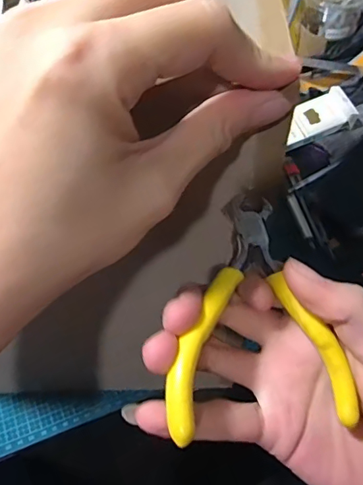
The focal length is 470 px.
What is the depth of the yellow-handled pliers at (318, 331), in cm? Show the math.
Opposite edges: (265, 200), (179, 447)
Real size across the line of sight ≈ 10.6 cm
Size in pixels = √((265 - 179)² + (447 - 200)²) = 262 px
Distance = focal length · real size / size in pixels = 470 · 10.6 / 262 = 19.0 cm
